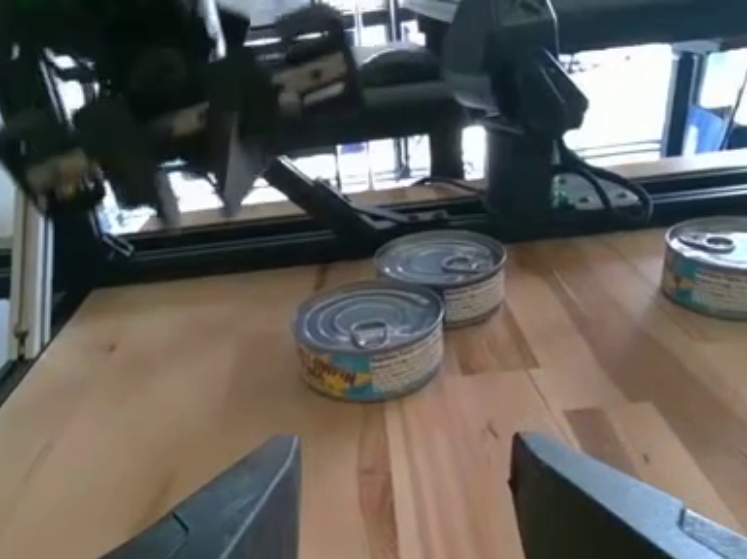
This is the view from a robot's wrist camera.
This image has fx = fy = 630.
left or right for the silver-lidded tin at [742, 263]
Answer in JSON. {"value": "right"}
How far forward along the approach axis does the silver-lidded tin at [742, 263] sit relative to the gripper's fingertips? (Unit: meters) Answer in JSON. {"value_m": 0.260}
